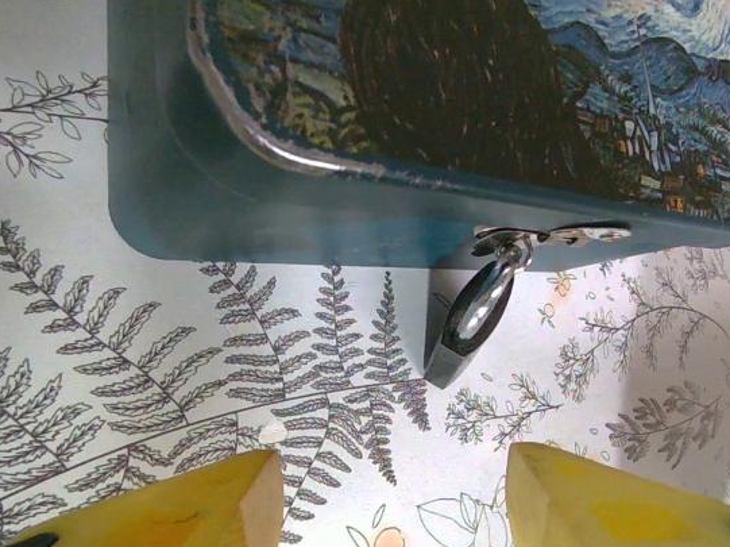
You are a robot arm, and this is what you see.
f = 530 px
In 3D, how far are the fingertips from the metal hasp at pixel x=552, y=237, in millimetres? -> 60 mm away.
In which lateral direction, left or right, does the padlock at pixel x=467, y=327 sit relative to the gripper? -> That's right.
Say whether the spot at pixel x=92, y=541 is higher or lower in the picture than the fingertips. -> In the picture, the spot at pixel x=92, y=541 appears lower than the fingertips.
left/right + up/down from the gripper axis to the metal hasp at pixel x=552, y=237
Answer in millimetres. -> You'd move 35 mm to the right and 30 mm up.
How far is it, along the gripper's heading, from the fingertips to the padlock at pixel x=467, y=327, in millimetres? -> Still 43 mm.
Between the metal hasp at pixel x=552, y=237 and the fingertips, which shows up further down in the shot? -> The fingertips are further down in the shot.
